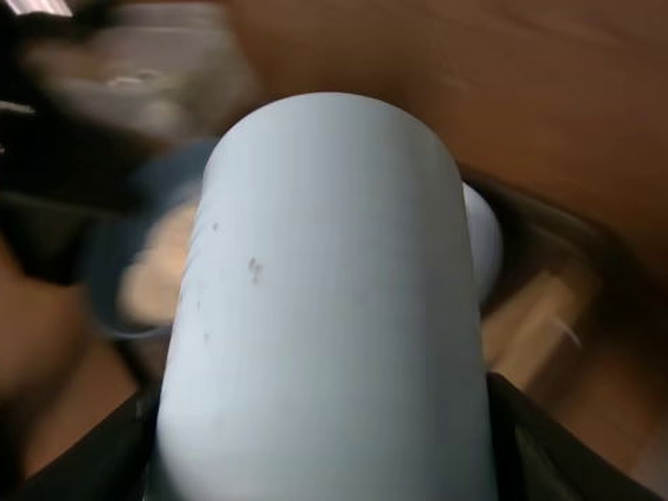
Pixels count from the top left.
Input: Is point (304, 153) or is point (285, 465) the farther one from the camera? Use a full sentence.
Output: Checking point (304, 153) against point (285, 465), the farther from the camera turns out to be point (304, 153).
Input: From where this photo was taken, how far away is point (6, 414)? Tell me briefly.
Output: Point (6, 414) lies at roughly 44.5 cm from the camera.
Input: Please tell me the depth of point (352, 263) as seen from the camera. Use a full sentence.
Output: From the viewpoint of this photo, point (352, 263) is 7.7 cm away.
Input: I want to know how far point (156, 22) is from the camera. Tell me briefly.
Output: The image puts point (156, 22) at a depth of 46.8 cm.
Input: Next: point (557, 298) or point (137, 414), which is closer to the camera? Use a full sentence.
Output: Weighing point (557, 298) against point (137, 414) for camera distance, the nearer is point (137, 414).
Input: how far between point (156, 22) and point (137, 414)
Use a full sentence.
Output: In the real scene, point (156, 22) and point (137, 414) are separated by 49.5 cm, point to point.
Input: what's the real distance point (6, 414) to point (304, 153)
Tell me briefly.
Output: The estimated distance from point (304, 153) to point (6, 414) is 51.4 cm.
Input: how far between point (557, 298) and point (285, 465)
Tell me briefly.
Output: Between point (557, 298) and point (285, 465), the distance is 26.3 cm.
